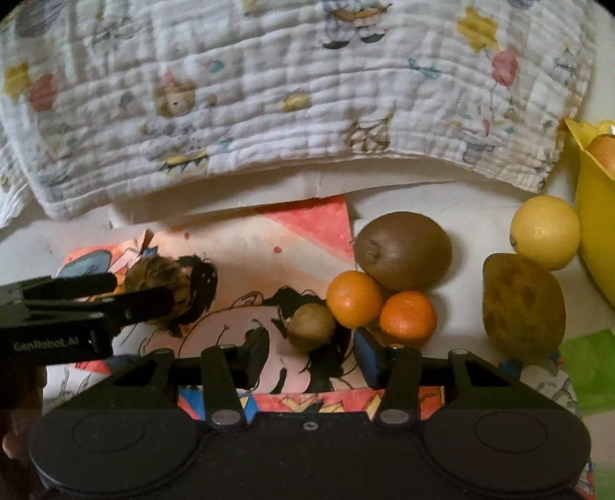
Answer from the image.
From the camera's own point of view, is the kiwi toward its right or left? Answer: Right.
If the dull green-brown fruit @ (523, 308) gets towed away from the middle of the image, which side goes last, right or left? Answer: Left.
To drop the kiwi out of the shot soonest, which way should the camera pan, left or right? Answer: Left.
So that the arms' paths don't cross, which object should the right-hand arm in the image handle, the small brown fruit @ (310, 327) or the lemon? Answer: The lemon.
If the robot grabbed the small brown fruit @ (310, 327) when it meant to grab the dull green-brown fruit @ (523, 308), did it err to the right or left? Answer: Left.
